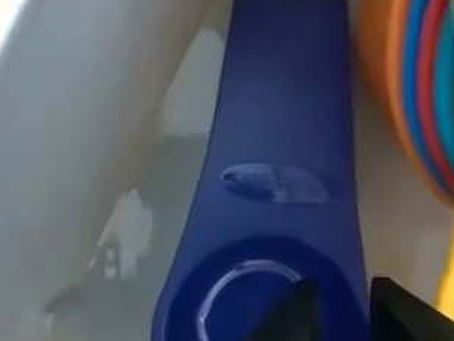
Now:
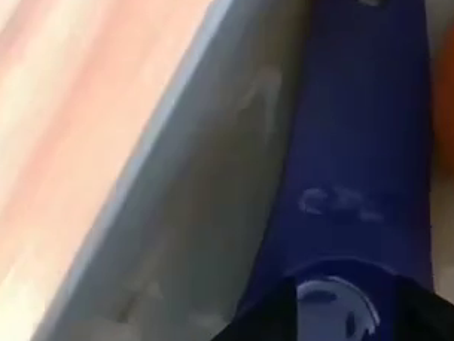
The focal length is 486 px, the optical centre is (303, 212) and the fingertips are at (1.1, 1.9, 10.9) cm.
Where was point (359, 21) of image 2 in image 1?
[283, 12]
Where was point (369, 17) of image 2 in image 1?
[293, 8]
